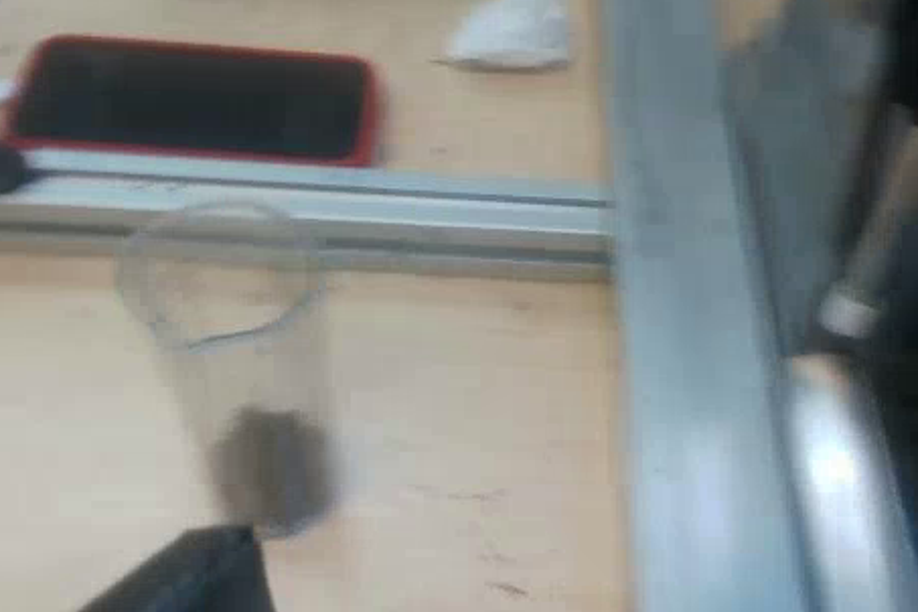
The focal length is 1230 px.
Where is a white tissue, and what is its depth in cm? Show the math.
Pixel: (517, 31)
Endpoints: (463, 21), (568, 21)
Size in pixels = 568 - 463 = 105 px
Real size ~ 4.9 cm
Depth = focal length * real size / size in pixels = 1230 * 4.9 / 105 = 57.4 cm
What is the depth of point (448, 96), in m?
0.563
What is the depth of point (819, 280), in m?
0.401
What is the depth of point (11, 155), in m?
0.455
